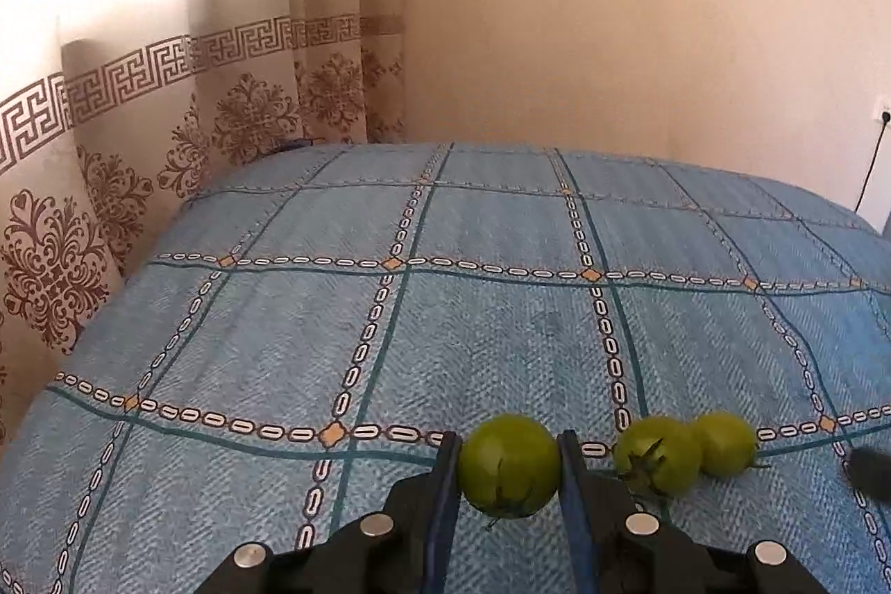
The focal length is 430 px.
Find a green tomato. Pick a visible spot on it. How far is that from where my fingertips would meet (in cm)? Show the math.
Where the fingertips would meet: at (508, 446), depth ≈ 13.1 cm
Green tomato: at (507, 470), depth ≈ 10.0 cm
Ahead = object depth − fingertip depth = 10.0 − 13.1 = -3.1 cm
Right of the fingertips ≈ 0.0 cm
Down from the fingertips ≈ -0.2 cm
Straight-line distance = √(ahead² + right² + down²) = √((-3.1)² + 0.0² + (-0.2)²) = 3.1 cm
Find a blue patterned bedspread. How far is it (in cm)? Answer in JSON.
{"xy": [338, 307], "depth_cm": 22.6}
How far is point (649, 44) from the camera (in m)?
0.864
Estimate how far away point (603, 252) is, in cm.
29.1
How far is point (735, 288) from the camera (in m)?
0.273
